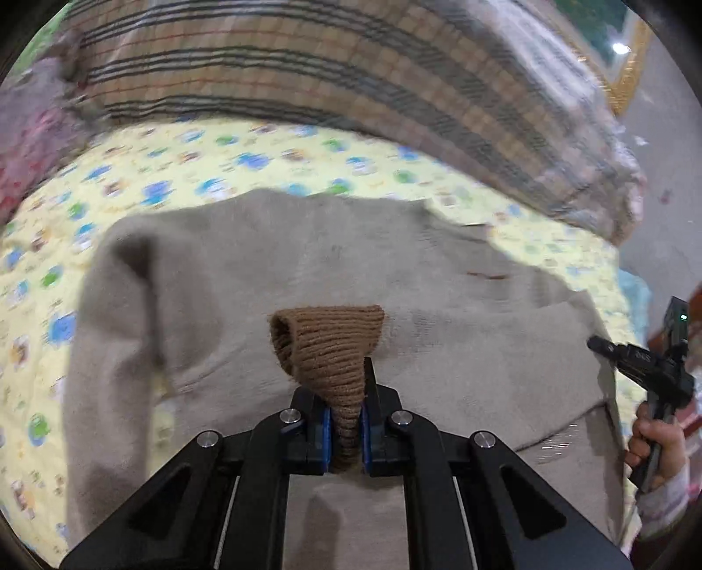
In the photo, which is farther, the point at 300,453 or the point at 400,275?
the point at 400,275

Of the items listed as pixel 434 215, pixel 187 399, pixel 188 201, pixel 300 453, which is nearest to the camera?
pixel 300 453

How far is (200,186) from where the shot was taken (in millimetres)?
222

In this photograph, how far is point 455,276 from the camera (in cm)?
25.5

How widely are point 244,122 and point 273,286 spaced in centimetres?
24.6

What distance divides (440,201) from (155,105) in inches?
16.48

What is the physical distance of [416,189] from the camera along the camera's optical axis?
294 millimetres

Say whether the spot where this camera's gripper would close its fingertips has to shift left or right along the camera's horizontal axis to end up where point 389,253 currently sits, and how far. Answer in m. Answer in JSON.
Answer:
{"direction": "right", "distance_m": 0.041}

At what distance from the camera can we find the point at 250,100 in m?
0.268

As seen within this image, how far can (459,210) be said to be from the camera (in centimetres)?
31.8

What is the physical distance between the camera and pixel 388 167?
0.974 feet

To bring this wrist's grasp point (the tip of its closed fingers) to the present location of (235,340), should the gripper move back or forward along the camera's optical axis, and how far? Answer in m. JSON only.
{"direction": "forward", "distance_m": 0.042}

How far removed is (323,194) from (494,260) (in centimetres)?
20.4

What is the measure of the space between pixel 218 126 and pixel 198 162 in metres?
0.077

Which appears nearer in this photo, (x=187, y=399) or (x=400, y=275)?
(x=187, y=399)

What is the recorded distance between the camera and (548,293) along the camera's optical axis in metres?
0.284

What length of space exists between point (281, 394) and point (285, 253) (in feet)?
0.377

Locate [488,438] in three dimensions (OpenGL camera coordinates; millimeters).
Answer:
(41, -42, -62)

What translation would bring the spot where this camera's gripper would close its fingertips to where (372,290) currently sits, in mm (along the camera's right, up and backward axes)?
(22, 36, -95)

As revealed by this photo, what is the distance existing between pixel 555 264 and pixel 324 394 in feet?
1.538

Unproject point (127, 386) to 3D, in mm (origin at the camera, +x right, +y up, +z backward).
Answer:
(-125, -53, -110)

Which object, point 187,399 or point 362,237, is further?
point 362,237

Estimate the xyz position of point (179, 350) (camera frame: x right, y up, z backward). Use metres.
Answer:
(-0.102, -0.036, -0.141)

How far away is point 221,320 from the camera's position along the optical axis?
17.4 centimetres

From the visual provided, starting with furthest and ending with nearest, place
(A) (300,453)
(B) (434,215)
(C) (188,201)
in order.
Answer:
(B) (434,215)
(C) (188,201)
(A) (300,453)

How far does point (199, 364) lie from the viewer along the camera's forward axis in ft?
0.495

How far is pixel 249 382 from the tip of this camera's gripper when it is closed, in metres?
0.072
